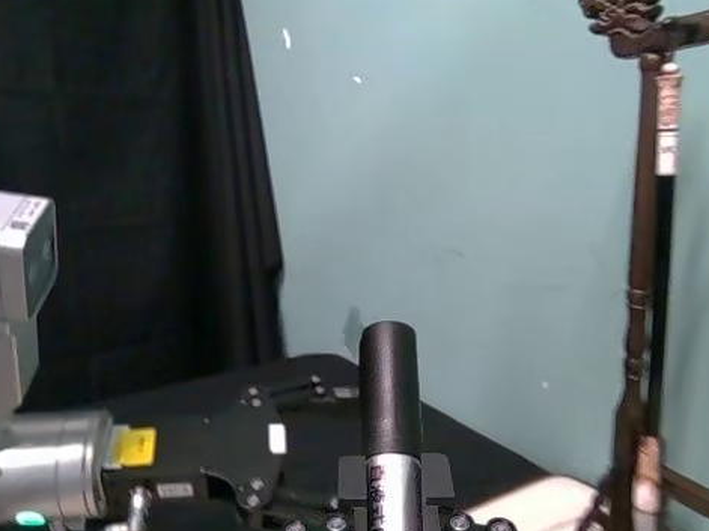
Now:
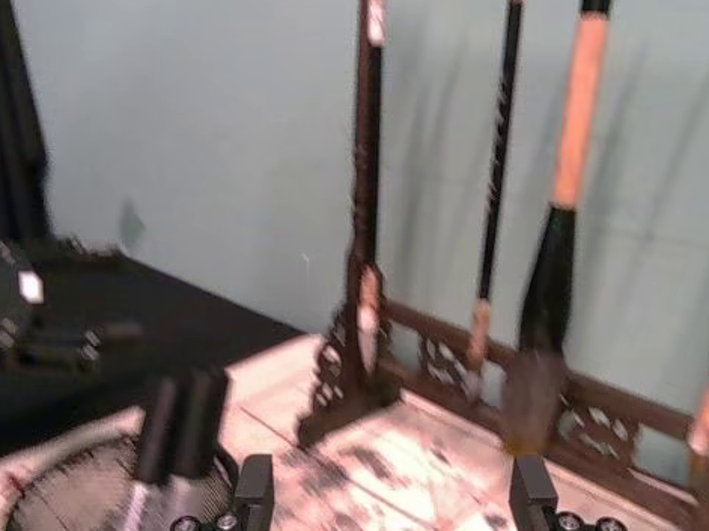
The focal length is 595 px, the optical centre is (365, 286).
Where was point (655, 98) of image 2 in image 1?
out of view
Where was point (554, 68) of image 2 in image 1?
out of view
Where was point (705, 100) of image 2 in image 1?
out of view
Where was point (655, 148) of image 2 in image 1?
out of view
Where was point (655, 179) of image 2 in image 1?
out of view
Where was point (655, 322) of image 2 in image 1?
out of view
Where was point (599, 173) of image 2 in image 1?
out of view
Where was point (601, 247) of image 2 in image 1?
out of view
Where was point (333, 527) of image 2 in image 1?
out of view
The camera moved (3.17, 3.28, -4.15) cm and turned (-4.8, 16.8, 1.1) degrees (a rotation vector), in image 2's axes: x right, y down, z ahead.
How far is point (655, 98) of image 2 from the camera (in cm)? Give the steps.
In image 1: out of view, so can't triangulate
Depth ≈ 39.3 cm
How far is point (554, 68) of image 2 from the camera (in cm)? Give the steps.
In image 1: out of view, so can't triangulate
Depth ≈ 43.3 cm
